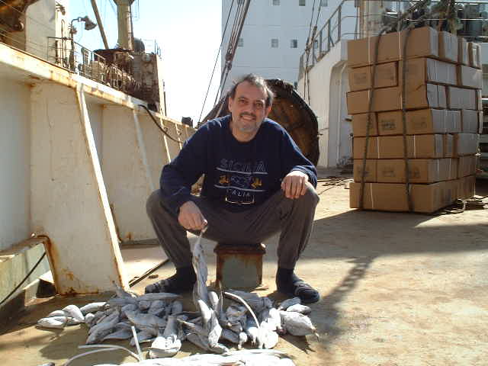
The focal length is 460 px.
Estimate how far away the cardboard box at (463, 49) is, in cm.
563.3
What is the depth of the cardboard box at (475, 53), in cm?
595.7
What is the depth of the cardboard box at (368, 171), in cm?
551.6
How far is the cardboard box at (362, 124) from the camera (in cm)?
549.2
